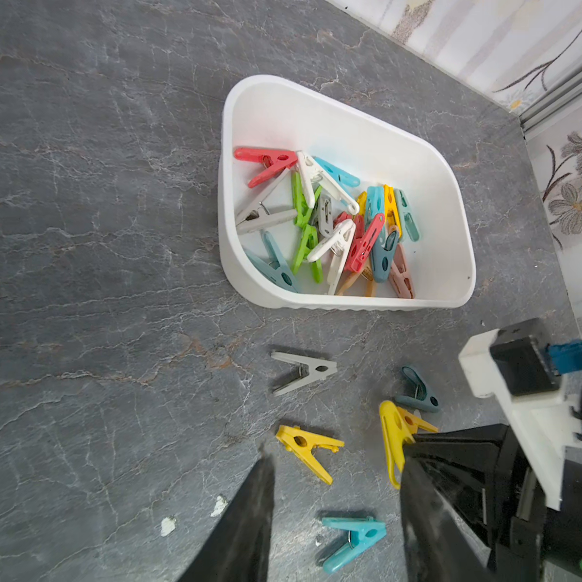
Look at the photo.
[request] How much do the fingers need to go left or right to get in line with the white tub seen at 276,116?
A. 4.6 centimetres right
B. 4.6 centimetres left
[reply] B
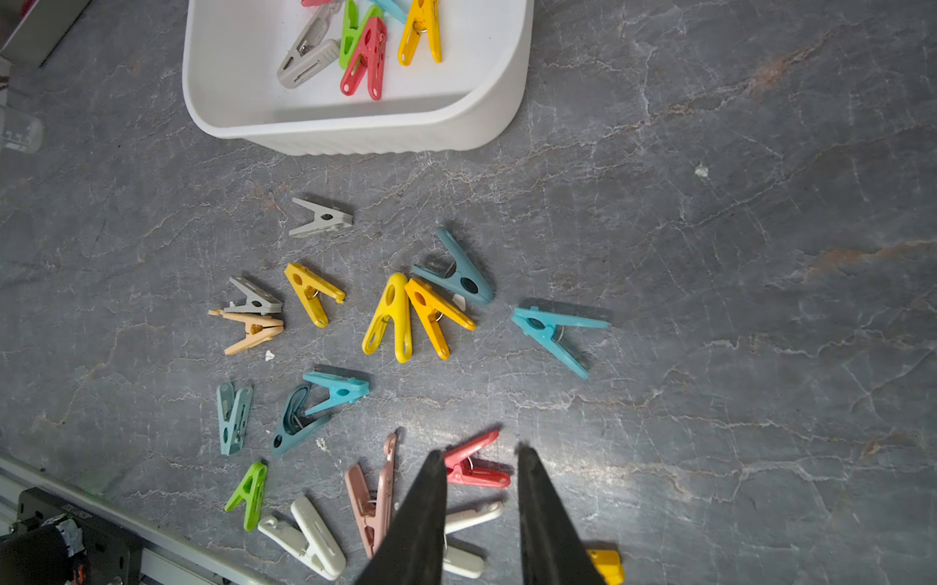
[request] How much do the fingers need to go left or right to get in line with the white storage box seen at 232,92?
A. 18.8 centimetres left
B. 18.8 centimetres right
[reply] A
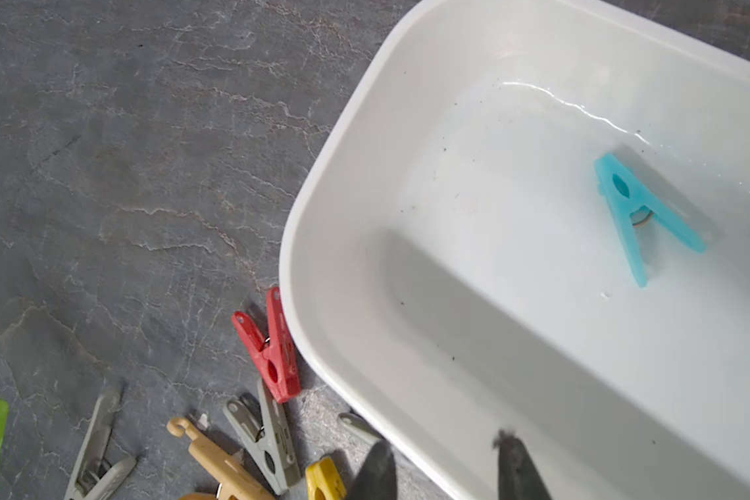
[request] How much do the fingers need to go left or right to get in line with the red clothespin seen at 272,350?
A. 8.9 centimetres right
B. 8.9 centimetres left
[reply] B
